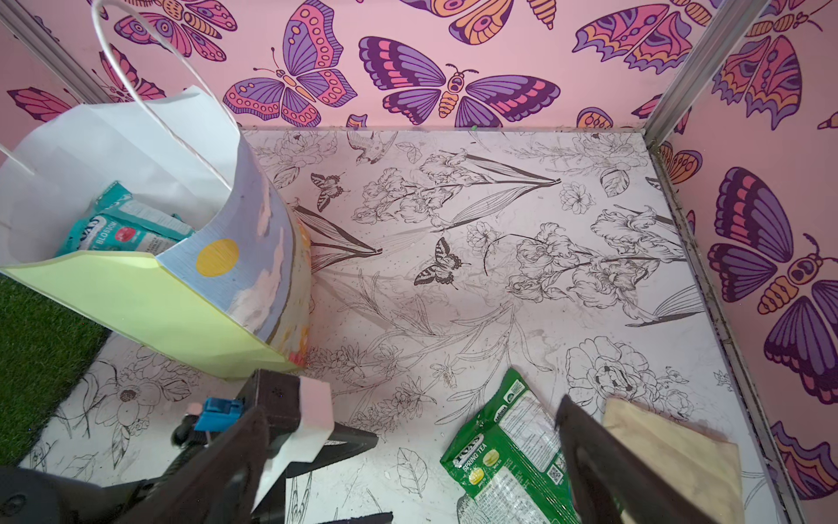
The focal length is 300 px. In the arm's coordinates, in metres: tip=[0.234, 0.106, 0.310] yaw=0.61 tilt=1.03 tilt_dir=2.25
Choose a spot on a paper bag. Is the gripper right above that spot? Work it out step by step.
Paper bag: at (135, 294)
Going straight down, the gripper lands at: (441, 447)
Gap right in the image ≈ -0.215 m
Gap up in the image ≈ 0.084 m
Image right, in the arm's axes = (cos(yaw), sin(yaw)) = (cos(0.61), sin(0.61)) = (0.820, 0.573)
Image up, in the arm's axes = (-sin(yaw), cos(yaw)) = (-0.573, 0.820)
Move = gap right × image right + gap up × image up = -0.215 × (0.820, 0.573) + 0.084 × (-0.573, 0.820) = (-0.224, -0.054) m
New position = tip + move = (0.234, 0.106) + (-0.224, -0.054) = (0.010, 0.052) m
Distance to move = √((-0.224)² + (-0.054)²) = 0.230 m
Lined up (within 0.02 m)? 0.230 ≥ 0.02, so no
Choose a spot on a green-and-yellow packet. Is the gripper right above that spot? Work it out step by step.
Green-and-yellow packet: at (512, 453)
Going straight down, the gripper lands at: (441, 447)
Gap right in the image ≈ 0.076 m
Gap up in the image ≈ -0.006 m
Image right, in the arm's axes = (cos(yaw), sin(yaw)) = (cos(0.61), sin(0.61)) = (0.820, 0.573)
Image up, in the arm's axes = (-sin(yaw), cos(yaw)) = (-0.573, 0.820)
Move = gap right × image right + gap up × image up = 0.076 × (0.820, 0.573) + (-0.006) × (-0.573, 0.820) = (0.066, 0.039) m
New position = tip + move = (0.234, 0.106) + (0.066, 0.039) = (0.300, 0.145) m
Distance to move = √(0.066² + 0.039²) = 0.077 m
Lined up (within 0.02 m)? 0.077 ≥ 0.02, so no
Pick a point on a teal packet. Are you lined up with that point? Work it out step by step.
Teal packet: at (123, 226)
Going straight down, the gripper lands at: (441, 447)
Gap right in the image ≈ -0.283 m
Gap up in the image ≈ 0.159 m
Image right, in the arm's axes = (cos(yaw), sin(yaw)) = (cos(0.61), sin(0.61)) = (0.820, 0.573)
Image up, in the arm's axes = (-sin(yaw), cos(yaw)) = (-0.573, 0.820)
Move = gap right × image right + gap up × image up = -0.283 × (0.820, 0.573) + 0.159 × (-0.573, 0.820) = (-0.323, -0.032) m
New position = tip + move = (0.234, 0.106) + (-0.323, -0.032) = (-0.089, 0.074) m
Distance to move = √((-0.323)² + (-0.032)²) = 0.325 m
Lined up (within 0.02 m)? 0.325 ≥ 0.02, so no
